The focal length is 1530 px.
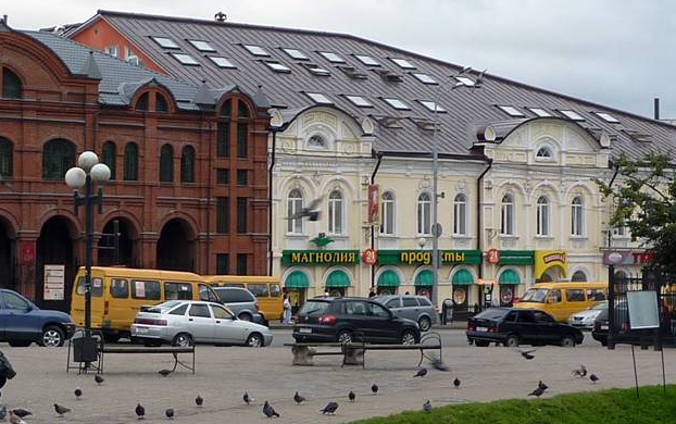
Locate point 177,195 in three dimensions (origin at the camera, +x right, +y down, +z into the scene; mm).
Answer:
(-6573, -692, 63019)

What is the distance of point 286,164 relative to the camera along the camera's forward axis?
2580 inches

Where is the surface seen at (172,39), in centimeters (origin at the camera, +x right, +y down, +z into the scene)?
(-774, -805, 7169)

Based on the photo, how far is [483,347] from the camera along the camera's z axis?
43231 millimetres

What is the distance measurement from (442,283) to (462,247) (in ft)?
6.98

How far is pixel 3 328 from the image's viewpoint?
128ft

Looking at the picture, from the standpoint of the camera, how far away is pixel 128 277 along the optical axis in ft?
148

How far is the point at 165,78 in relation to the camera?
212ft

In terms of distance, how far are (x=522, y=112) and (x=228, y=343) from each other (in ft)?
129

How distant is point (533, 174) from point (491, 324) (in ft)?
95.7

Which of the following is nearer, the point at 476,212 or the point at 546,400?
the point at 546,400

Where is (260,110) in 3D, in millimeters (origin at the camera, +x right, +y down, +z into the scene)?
(-3254, -4256, 64247)

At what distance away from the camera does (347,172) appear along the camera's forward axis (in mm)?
67420

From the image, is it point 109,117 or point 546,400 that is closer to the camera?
point 546,400

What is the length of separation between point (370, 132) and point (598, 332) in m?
23.7

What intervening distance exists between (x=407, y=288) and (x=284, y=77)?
11.3 meters

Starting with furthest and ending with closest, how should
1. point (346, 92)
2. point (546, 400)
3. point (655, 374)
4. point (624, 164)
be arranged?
point (346, 92)
point (624, 164)
point (655, 374)
point (546, 400)

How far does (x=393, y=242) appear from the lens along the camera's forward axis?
227 ft

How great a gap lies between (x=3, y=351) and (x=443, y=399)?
14406mm

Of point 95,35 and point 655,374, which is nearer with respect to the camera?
point 655,374

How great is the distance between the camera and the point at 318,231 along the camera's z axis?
220ft

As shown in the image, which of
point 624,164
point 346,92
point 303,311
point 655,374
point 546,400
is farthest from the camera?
point 346,92

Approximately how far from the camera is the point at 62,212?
60256 millimetres
